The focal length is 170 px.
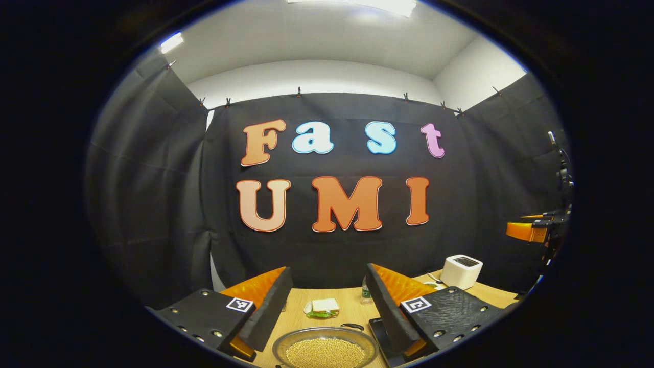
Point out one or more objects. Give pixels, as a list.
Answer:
- pot (325,349)
- bench (347,309)

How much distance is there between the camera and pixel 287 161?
831mm

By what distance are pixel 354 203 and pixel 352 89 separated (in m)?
1.016

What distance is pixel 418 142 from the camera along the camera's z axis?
32.97 inches

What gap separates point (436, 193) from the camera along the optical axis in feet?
2.651

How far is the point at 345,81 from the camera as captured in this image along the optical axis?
3.596 ft

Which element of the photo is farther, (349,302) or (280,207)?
(280,207)

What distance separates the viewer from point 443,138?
844mm

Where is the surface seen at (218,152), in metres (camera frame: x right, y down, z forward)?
(-0.692, -0.243, 0.853)

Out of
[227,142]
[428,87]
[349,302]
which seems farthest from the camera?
[428,87]

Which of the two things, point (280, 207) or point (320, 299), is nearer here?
point (320, 299)

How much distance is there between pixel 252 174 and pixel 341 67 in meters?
1.335

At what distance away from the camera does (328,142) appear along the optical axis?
84.3 centimetres

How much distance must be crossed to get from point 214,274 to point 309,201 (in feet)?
2.729

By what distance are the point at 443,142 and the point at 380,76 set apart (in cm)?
88.6

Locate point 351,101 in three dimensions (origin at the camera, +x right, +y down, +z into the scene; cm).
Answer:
(15.2, -60.4, 89.8)

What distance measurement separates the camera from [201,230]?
0.711 m

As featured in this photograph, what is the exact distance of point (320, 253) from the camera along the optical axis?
2.562 ft
